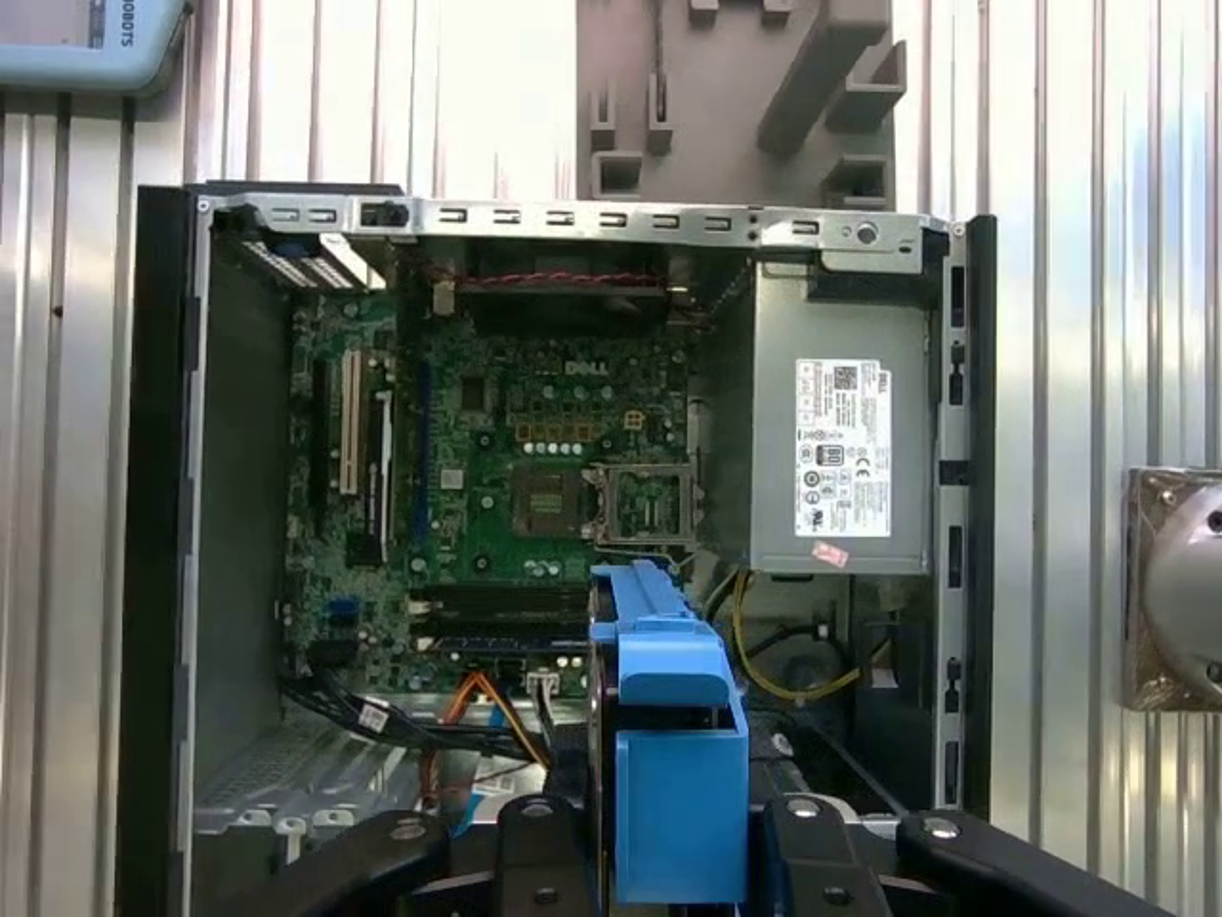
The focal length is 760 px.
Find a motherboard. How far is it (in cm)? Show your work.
Location: (472, 463)
Edge pixels: (289, 489), (696, 499)
Size in pixels = sqrt((696 - 289)**2 + (499 - 489)**2) = 407 px
Real size ~ 24.6 cm
Distance = focal length * real size / size in pixels = 760 * 24.6 / 407 = 45.9 cm
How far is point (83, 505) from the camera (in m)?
0.47
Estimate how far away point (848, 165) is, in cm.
45.4
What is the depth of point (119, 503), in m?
0.47
